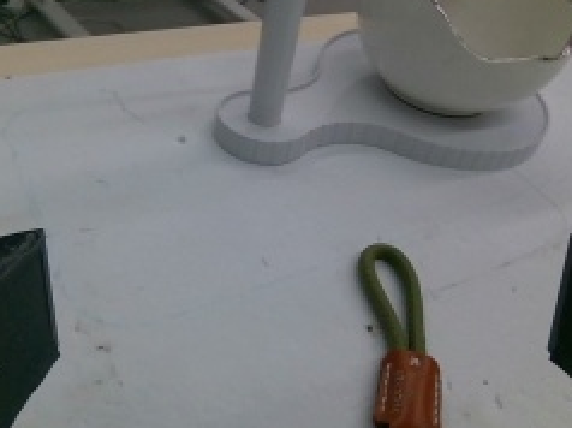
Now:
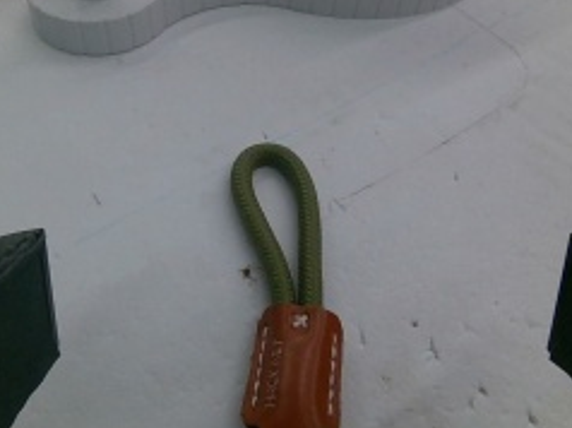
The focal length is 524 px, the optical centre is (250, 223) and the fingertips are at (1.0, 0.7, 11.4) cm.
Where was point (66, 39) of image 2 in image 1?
[240, 149]
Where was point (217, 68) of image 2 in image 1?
[344, 186]
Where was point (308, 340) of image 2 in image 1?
[420, 374]
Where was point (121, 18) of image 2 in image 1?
[284, 141]
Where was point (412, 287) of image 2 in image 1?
[483, 357]
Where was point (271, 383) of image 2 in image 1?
[396, 397]
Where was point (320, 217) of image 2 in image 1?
[422, 299]
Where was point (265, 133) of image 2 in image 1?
[379, 237]
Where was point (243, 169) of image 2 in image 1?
[369, 258]
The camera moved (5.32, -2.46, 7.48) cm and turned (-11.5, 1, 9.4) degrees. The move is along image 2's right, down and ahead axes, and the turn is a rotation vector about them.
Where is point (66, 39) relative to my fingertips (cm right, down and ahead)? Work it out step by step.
Same point in image 1: (240, 149)
Lens distortion: small
With the camera's turn undone = (240, 149) rotated by (11.5, -1, -9.4) degrees = (209, 41)
Shift in x = 209 − 66 = 143 px
Pixels from centre = 209 − 250 = -41 px
Depth = (focal length × move right − pixels from centre × move ahead) / shift = (524 × 5.32 − (-41) × 7.48) / 143 = (2787.68 − (-306.68)) / 143 = 3094.36 / 143 = 21.6 cm
Right of the camera = (x − centre x) × depth / focal length = (66 − 250) × 21.6 / 524 = -7.6 cm
Down from the camera = (y − centre y) × depth / focal length = (39 − 223) × 21.6 / 524 = -7.6 cm
From the fingertips = (right, down, depth) − fingertips = (-7.6, -7.6, 21.6) − (1.0, 0.7, 11.4) = (-8.6, -8.3, 10.2) cm
Between the fingers? no
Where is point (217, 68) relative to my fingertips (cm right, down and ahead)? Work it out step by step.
Same point in image 1: (344, 186)
Lens distortion: small
With the camera's turn undone = (344, 186) rotated by (11.5, -1, -9.4) degrees = (322, 63)
Shift in x = 322 − 217 = 105 px
Pixels from centre = 322 − 250 = 72 px
Depth = (focal length × move right − pixels from centre × move ahead) / shift = (524 × 5.32 − 72 × 7.48) / 105 = (2787.68 − 538.56) / 105 = 2249.12 / 105 = 21.4 cm
Right of the camera = (x − centre x) × depth / focal length = (217 − 250) × 21.4 / 524 = -1.3 cm
Down from the camera = (y − centre y) × depth / focal length = (68 − 223) × 21.4 / 524 = -6.3 cm
From the fingertips = (right, down, depth) − fingertips = (-1.3, -6.3, 21.4) − (1.0, 0.7, 11.4) = (-2.3, -7.0, 10.0) cm
Between the fingers? no
